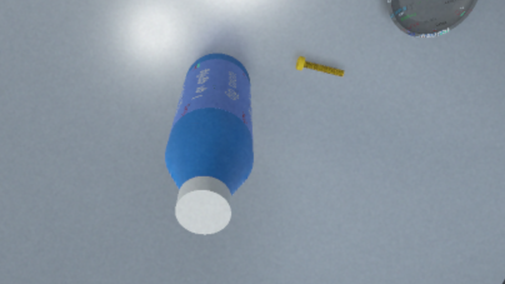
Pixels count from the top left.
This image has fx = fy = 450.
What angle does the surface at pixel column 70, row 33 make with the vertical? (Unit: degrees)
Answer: 90
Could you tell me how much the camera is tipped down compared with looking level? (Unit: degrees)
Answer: 60
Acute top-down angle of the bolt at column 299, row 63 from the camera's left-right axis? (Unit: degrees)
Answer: 15
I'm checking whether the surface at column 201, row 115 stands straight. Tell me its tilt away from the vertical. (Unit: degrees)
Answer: 1
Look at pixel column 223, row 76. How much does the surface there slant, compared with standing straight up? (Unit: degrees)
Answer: 0
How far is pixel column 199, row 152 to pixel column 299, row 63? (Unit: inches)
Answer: 6.0
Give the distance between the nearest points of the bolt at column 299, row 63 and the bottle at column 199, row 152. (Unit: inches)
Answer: 1.5
